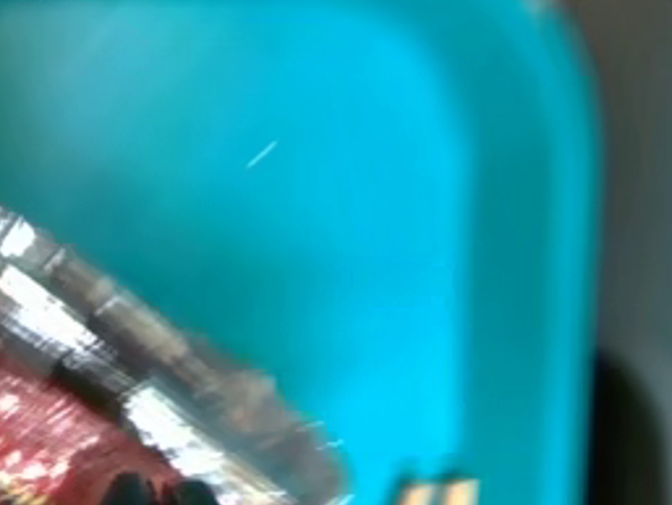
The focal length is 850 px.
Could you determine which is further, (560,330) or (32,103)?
(560,330)

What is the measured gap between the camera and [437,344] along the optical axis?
17.7cm

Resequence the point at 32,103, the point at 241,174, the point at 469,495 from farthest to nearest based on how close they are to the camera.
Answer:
1. the point at 469,495
2. the point at 241,174
3. the point at 32,103

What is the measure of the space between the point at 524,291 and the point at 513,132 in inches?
1.18

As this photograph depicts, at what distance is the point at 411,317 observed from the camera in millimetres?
174

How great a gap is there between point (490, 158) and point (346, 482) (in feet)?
0.22

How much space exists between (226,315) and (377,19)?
60mm

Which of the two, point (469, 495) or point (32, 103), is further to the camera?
point (469, 495)

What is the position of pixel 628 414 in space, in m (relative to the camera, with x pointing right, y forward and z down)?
(0.051, 0.169, 0.029)

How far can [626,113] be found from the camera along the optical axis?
0.16 metres

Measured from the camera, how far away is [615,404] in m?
0.17

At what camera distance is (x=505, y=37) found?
15.8 cm

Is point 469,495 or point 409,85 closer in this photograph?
point 409,85

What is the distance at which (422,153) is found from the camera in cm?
16.6

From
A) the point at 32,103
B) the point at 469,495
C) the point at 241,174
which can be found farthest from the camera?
the point at 469,495

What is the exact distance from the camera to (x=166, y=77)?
0.14 meters

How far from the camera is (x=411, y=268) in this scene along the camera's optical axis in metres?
0.17

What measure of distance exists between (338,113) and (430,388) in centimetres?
5.9

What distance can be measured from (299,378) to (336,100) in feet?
0.17

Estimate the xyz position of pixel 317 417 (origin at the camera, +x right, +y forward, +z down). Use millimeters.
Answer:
(-4, 168, 32)

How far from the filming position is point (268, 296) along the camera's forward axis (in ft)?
0.52

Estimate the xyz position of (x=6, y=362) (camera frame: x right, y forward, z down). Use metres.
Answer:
(-0.043, 0.107, 0.015)
